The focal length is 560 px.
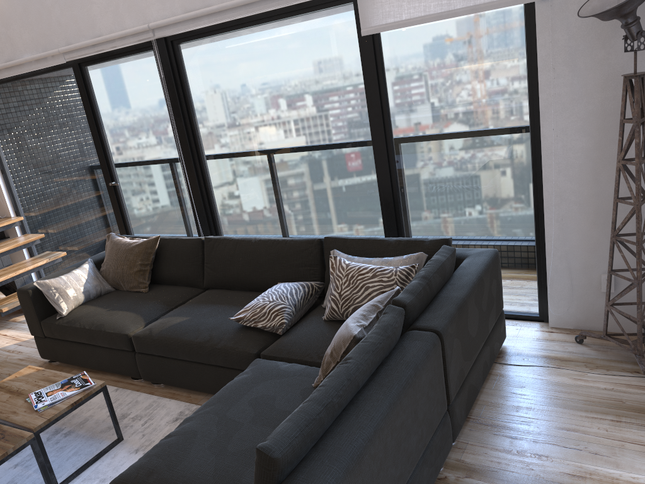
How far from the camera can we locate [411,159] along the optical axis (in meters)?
3.46

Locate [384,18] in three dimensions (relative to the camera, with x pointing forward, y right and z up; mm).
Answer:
(3146, 349, 1306)

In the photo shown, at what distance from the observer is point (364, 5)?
3180 mm

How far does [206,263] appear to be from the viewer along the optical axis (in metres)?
3.82

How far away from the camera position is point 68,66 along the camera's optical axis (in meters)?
4.64

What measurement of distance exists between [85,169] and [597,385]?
438 centimetres

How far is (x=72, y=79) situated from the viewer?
4695mm

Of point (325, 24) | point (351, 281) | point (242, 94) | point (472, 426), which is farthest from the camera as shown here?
point (242, 94)

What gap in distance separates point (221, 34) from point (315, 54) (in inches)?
29.6

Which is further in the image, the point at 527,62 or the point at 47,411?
the point at 527,62

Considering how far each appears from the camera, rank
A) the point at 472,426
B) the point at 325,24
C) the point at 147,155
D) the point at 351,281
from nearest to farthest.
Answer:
the point at 472,426 < the point at 351,281 < the point at 325,24 < the point at 147,155

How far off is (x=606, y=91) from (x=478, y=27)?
0.74 meters

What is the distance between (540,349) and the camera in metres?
3.08

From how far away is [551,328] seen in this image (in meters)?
3.28

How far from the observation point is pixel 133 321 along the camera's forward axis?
3.48 metres

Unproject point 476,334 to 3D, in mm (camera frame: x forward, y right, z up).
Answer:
(2664, 735, -402)

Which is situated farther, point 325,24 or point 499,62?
point 325,24

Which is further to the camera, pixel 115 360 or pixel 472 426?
pixel 115 360

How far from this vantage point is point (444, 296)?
255cm

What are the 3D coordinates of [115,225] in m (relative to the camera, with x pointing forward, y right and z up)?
(5.08, -1.88, 0.22)

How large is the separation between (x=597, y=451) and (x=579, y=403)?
1.10 feet

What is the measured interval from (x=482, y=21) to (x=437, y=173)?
88 centimetres

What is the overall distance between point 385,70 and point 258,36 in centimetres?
93
